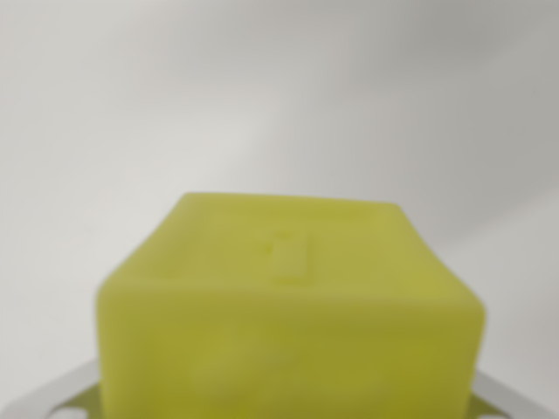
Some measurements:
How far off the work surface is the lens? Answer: 11.1 inches.
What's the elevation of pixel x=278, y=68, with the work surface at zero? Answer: 0.0 inches.
